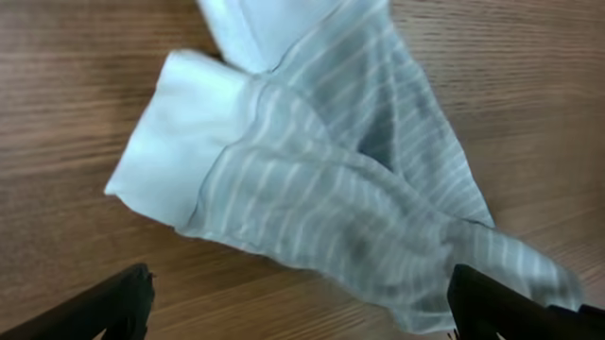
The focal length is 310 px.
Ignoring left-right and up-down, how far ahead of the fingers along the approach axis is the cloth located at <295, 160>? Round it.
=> 6 cm.
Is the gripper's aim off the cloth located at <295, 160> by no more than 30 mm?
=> Yes.
